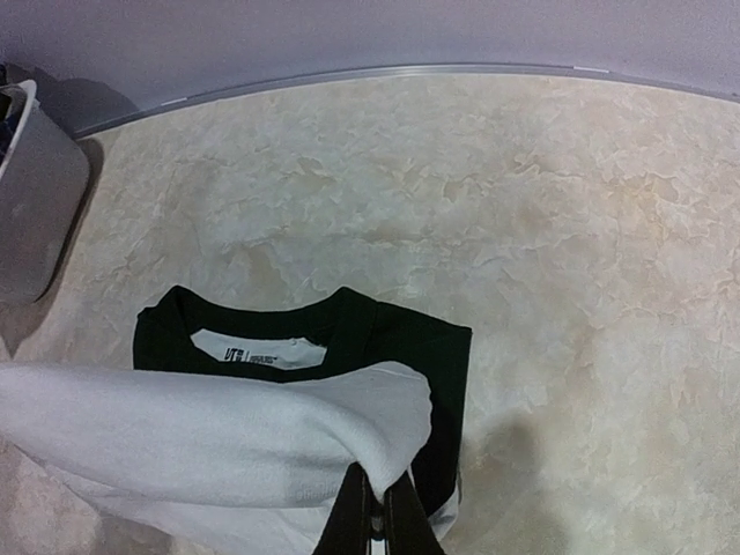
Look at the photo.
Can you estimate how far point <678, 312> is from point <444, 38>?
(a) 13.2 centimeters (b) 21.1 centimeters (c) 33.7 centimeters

c

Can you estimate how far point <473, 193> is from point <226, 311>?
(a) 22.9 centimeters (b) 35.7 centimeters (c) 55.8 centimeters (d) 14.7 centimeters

a

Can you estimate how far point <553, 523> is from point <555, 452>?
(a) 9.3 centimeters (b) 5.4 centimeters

b

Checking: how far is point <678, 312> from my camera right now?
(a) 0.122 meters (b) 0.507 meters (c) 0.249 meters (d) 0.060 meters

c

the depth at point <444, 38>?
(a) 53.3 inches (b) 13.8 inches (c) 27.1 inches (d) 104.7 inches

b

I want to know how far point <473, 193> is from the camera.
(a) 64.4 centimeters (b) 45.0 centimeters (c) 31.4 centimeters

c

